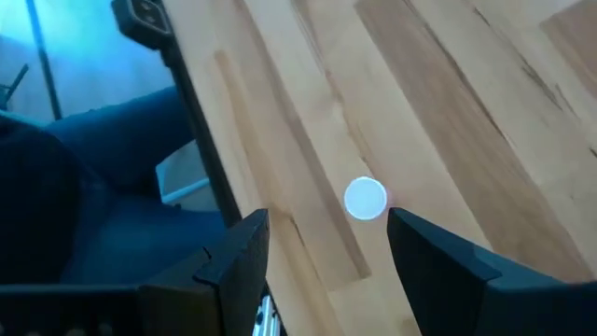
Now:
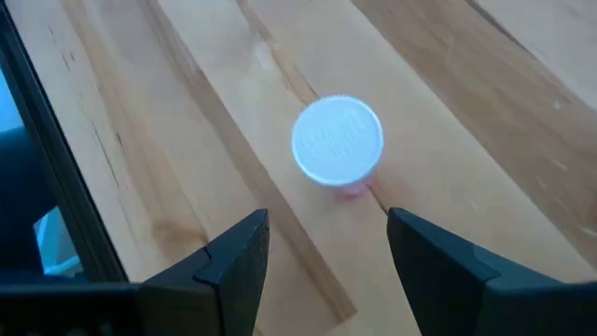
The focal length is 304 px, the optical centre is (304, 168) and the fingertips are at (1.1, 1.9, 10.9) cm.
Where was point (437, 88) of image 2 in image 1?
[441, 154]
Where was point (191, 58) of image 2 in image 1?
[294, 109]
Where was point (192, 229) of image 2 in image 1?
[286, 212]
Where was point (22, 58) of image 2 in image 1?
[190, 90]
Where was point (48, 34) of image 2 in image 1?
[205, 74]
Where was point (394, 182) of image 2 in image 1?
[404, 204]
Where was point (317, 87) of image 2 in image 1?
[369, 141]
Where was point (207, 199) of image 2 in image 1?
[295, 196]
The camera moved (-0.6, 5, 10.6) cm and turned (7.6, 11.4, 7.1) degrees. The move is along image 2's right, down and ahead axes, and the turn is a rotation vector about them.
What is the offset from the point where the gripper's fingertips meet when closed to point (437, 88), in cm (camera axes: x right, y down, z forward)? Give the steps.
Match in image 1: (441, 154)
Lens distortion: small
Without the rotation = (441, 154) rotated by (-7.6, -11.4, -7.1) degrees = (373, 182)
Shift in y = 182 − 88 = 94 px
Pixels from centre = 182 − 168 = 14 px
Depth = (focal length × move down − pixels from centre × move ahead) ÷ shift = (304 × 5 − 14 × 10.6) ÷ 94 = (1520 − 148.4) ÷ 94 = 1371.6 ÷ 94 = 14.6 cm
Right of the camera = (x − centre x) × depth ÷ focal length = (437 − 304) × 14.6 ÷ 304 = 6.4 cm
Down from the camera = (y − centre y) × depth ÷ focal length = (88 − 168) × 14.6 ÷ 304 = -3.8 cm
From the fingertips = (right, down, depth) − fingertips = (6.4, -3.8, 14.6) − (1.1, 1.9, 10.9) = (5.3, -5.7, 3.7) cm
Would the fingertips close on that exact spot? no
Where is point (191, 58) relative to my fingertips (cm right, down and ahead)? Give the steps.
Match in image 1: (294, 109)
Lens distortion: small
Without the rotation = (294, 109) rotated by (-7.6, -11.4, -7.1) degrees = (228, 154)
Shift in y = 154 − 58 = 96 px
Pixels from centre = 154 − 168 = -14 px
Depth = (focal length × move down − pixels from centre × move ahead) ÷ shift = (304 × 5 − (-14) × 10.6) ÷ 96 = (1520 − (-148.4)) ÷ 96 = 1668.4 ÷ 96 = 17.4 cm
Right of the camera = (x − centre x) × depth ÷ focal length = (191 − 304) × 17.4 ÷ 304 = -6.5 cm
Down from the camera = (y − centre y) × depth ÷ focal length = (58 − 168) × 17.4 ÷ 304 = -6.3 cm
From the fingertips = (right, down, depth) − fingertips = (-6.5, -6.3, 17.4) − (1.1, 1.9, 10.9) = (-7.6, -8.2, 6.5) cm
Would the fingertips close on that exact spot? no
